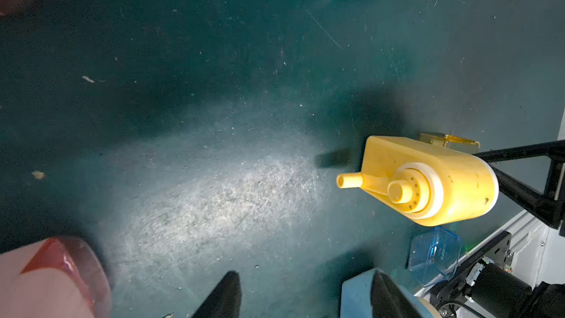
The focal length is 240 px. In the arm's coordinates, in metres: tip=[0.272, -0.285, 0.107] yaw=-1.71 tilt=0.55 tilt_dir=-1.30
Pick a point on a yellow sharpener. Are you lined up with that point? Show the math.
Yellow sharpener: pixel (448, 183)
Where the gripper would land: (243, 196)
Error right in the picture: about 0.108 m
Error up in the picture: about 0.015 m
Picture right, in the arm's axes = (cos(yaw), sin(yaw)) = (cos(-1.71), sin(-1.71)) = (-0.139, -0.990)
Picture up, in the arm's axes = (-sin(yaw), cos(yaw)) = (0.990, -0.139)
Move = error right * picture right + error up * picture up = 0.108 * (-0.139, -0.990) + 0.015 * (0.990, -0.139) = (0.000, -0.109) m
Target = tip + move = (0.272, -0.285) + (0.000, -0.109) = (0.272, -0.394) m
Distance to move = sqrt(0.000^2 + (-0.109)^2) = 0.109 m
Lined up (within 0.02 m)? 0.109 >= 0.02, so no
